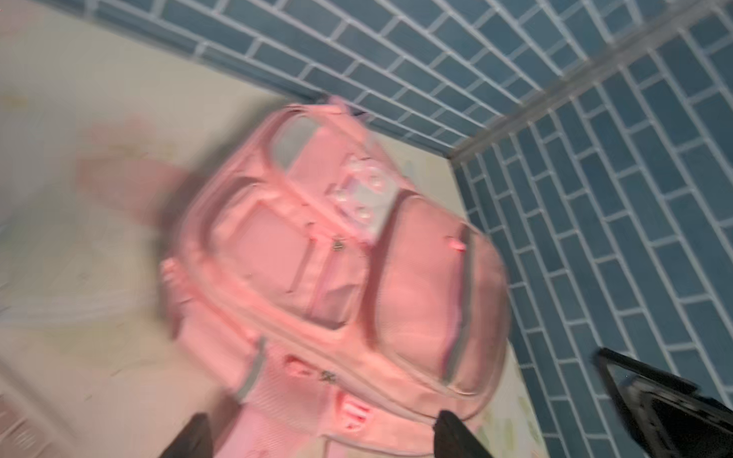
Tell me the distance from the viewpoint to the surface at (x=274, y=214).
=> 34.2 cm
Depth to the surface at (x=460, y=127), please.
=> 80.6 cm
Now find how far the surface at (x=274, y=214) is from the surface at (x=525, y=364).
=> 66.6 cm
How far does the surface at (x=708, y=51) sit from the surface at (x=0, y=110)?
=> 93.4 cm
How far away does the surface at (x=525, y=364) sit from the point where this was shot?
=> 76.8 cm
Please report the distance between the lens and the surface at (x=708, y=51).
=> 60.9 cm
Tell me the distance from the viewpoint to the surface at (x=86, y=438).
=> 22.5 cm
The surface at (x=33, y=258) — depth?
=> 23.5 cm
